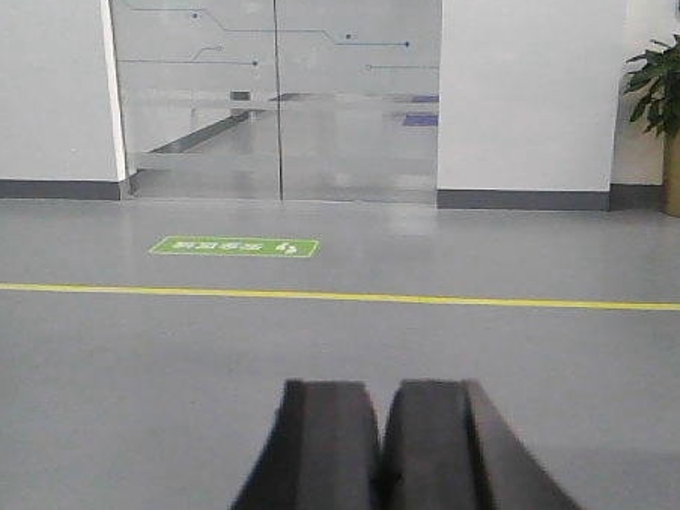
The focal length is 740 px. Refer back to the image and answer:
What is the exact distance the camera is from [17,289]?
2.89m

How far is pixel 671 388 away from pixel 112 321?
179.0 cm

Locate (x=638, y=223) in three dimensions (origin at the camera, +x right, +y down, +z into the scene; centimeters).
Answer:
(150.1, -15.8, 364.5)

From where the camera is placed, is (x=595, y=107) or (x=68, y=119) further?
(x=68, y=119)

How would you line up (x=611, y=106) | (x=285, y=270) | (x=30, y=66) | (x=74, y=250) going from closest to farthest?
(x=285, y=270) < (x=74, y=250) < (x=611, y=106) < (x=30, y=66)

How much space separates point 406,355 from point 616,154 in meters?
2.27

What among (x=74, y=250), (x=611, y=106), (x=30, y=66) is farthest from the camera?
(x=30, y=66)

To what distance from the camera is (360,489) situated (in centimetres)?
10.2

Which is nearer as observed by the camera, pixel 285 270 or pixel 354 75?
pixel 285 270

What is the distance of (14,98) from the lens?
416.1 cm

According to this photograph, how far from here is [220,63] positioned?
4024 millimetres

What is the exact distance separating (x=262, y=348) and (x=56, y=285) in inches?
41.17

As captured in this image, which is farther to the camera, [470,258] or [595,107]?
[595,107]

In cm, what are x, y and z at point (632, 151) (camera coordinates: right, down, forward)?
(158.4, -56.2, 391.7)

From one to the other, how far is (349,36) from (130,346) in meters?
2.19

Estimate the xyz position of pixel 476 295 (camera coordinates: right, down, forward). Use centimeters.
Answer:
(51.3, 15.3, 275.4)

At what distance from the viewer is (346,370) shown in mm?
2168

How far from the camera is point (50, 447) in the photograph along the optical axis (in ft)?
6.06

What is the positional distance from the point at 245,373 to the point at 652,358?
122.1cm

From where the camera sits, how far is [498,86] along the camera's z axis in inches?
149.63

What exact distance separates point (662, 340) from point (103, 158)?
3.10 m

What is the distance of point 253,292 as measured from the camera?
2.81m

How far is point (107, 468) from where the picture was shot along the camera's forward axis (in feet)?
5.75
